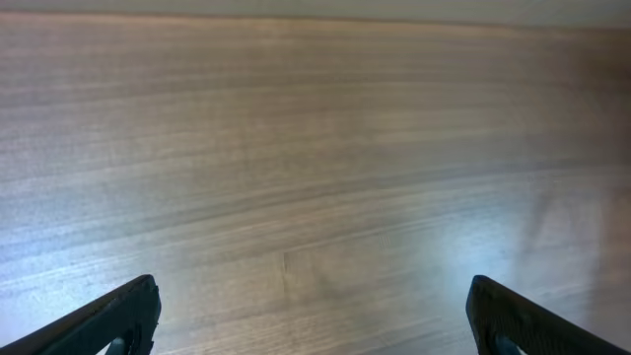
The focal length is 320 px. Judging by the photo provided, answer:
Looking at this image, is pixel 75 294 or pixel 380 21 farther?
pixel 380 21

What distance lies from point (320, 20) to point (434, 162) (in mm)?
229

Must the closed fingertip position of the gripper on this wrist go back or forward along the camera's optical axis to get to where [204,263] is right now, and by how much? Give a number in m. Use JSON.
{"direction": "forward", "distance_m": 0.194}

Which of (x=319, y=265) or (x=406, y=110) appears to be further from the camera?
(x=406, y=110)

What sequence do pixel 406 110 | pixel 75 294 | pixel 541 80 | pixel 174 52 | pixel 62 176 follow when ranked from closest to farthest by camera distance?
pixel 75 294 → pixel 62 176 → pixel 174 52 → pixel 406 110 → pixel 541 80

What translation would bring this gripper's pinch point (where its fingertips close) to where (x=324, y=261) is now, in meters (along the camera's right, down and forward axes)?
(0.009, 0.048, 0.219)

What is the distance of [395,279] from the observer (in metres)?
0.324

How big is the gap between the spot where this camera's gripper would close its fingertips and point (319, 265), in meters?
0.223

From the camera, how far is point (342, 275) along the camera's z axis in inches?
12.37

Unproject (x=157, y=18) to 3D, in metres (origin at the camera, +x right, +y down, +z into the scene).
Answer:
(-0.179, -0.181, 0.357)

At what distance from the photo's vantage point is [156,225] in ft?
0.954

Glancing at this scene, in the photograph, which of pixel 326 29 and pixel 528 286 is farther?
pixel 326 29

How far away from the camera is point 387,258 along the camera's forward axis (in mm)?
329

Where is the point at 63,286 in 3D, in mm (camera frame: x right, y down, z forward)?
(-208, 89, 260)

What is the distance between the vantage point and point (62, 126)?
0.300 metres

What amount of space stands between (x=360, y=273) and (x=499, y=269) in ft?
0.540

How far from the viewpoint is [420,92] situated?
40.8 centimetres

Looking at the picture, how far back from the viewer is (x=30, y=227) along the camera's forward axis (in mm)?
268

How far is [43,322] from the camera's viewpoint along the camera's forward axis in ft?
0.820

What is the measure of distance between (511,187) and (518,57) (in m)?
0.215

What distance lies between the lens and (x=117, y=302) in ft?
0.250

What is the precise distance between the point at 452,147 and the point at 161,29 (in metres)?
0.366

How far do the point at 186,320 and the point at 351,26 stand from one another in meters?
0.386

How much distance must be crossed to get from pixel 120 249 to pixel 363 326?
23.1 centimetres

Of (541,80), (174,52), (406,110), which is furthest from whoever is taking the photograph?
(541,80)

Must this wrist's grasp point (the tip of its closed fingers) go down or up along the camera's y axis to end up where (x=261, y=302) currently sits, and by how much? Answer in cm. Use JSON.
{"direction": "down", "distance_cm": 7.9}

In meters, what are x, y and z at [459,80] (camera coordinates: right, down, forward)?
(0.194, -0.133, 0.430)
